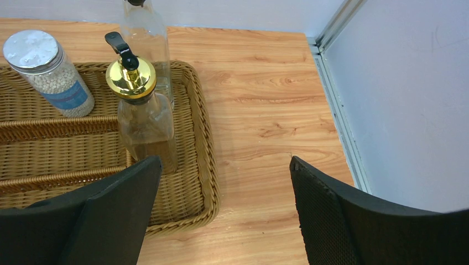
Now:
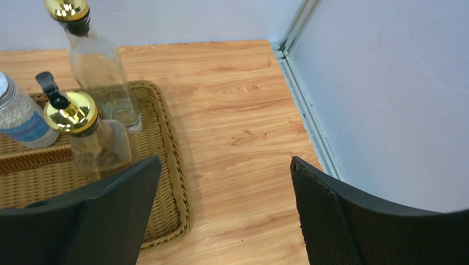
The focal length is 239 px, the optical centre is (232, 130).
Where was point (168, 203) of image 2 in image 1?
[193, 187]
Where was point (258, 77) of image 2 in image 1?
[291, 70]
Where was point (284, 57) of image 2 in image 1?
[319, 54]
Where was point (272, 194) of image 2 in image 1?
hidden
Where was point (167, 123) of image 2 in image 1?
[200, 106]
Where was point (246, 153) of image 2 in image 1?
[274, 146]
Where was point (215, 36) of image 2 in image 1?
[252, 25]
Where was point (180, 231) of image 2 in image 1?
[206, 215]
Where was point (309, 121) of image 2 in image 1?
[339, 121]
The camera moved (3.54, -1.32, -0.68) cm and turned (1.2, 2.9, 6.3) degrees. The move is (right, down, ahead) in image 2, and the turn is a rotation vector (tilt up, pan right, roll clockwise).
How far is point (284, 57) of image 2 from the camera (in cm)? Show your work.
In image 1: (319, 54)
Lens distortion: small
With the camera's turn undone = (319, 54) rotated by (-1.2, -2.9, -6.3) degrees = (297, 52)
Disparity in x = 297 - 284 = 13 px
Pixels from centre = 297 - 232 = 65 px
Depth = (focal length * move right - pixels from centre * move ahead) / disparity = (239 * 3.54 - 65 * (-0.68)) / 13 = (846.06 - (-44.2)) / 13 = 890.26 / 13 = 68.5 cm
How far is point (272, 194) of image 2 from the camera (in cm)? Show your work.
In image 1: hidden, so can't triangulate
Depth ~ 46.6 cm
